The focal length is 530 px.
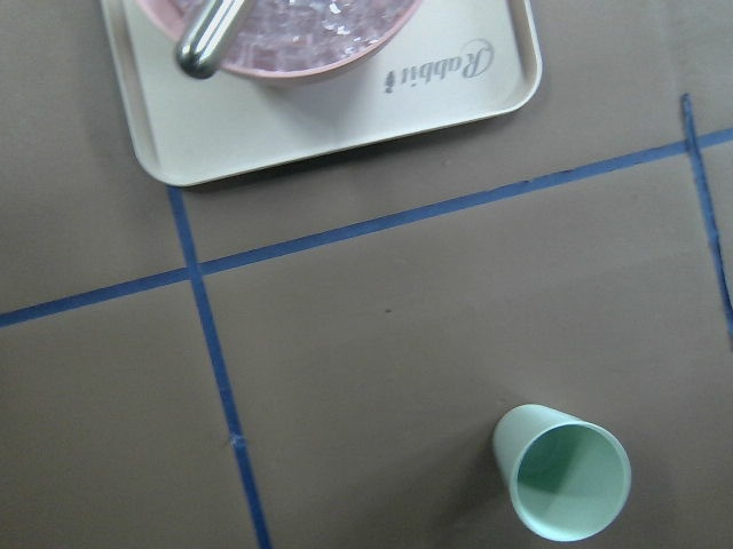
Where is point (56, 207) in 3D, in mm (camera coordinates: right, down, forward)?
(-234, -53, 400)

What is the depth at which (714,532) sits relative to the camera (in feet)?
1.420

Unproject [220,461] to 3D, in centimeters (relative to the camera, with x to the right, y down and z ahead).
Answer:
(-11.3, 14.2, 41.2)

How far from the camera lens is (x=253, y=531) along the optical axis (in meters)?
0.415

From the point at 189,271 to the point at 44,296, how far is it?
110 millimetres

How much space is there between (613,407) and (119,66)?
0.463 metres

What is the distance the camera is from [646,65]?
420 millimetres

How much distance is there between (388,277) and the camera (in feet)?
1.360

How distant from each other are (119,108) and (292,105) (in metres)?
0.129

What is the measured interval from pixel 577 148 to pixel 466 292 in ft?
0.470

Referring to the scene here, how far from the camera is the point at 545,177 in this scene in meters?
0.418

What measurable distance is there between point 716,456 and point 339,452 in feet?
1.005

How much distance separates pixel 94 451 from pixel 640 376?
1.416 ft

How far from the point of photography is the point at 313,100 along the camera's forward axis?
404mm

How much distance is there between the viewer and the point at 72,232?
40.2cm

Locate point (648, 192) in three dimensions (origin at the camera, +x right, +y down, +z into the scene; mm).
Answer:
(224, -68, 423)

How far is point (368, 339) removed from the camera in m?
0.415

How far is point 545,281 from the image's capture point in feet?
1.380
